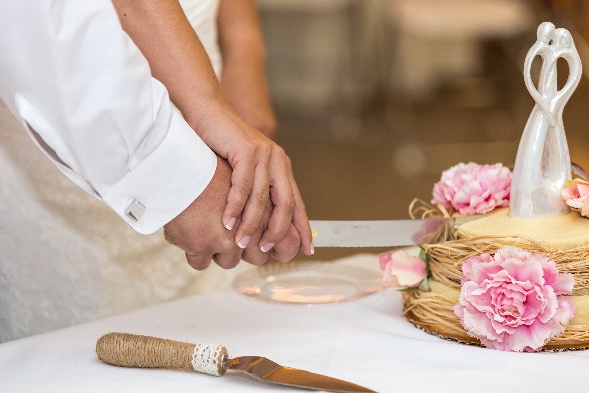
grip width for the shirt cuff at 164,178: 0.062 metres
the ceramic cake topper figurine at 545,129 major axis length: 0.187 metres
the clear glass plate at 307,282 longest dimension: 0.175 metres
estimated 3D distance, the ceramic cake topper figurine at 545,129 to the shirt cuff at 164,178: 0.371 metres
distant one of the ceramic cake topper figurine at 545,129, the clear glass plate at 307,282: the clear glass plate
